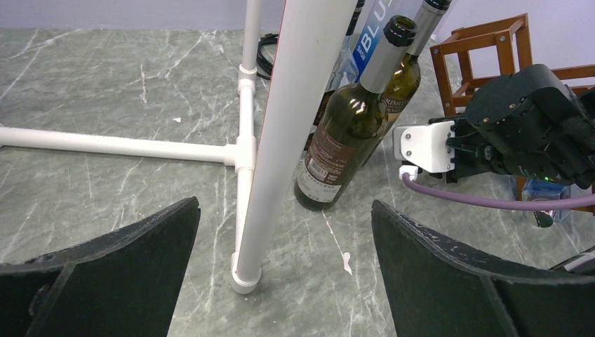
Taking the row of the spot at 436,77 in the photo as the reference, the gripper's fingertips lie below it.
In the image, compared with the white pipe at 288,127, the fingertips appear lower.
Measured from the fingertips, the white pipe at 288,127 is 4 cm away.
